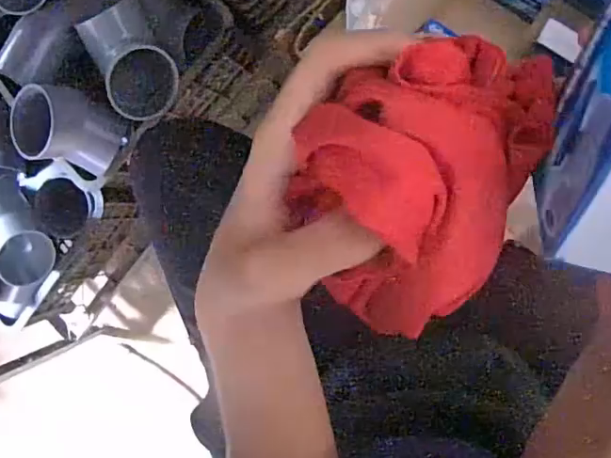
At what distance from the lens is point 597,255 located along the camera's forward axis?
0.577ft

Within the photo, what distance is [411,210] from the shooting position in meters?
0.178

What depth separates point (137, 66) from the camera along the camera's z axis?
71.4 centimetres

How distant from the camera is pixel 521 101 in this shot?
19.3cm

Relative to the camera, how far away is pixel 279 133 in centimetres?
20.7
